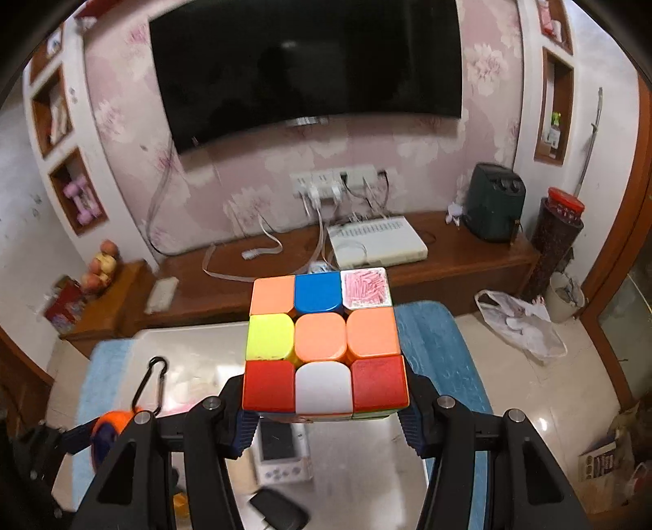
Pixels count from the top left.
- closer: the spot at column 347, row 500 or the spot at column 363, row 195: The spot at column 347, row 500
- the spot at column 175, row 331 or the spot at column 152, row 133 farther away: The spot at column 152, row 133
- distance the spot at column 363, row 195 to the spot at column 494, row 144: 699 mm
- the spot at column 391, row 402 camera range: 72 mm
- the spot at column 475, row 226 distance to camera: 914 mm
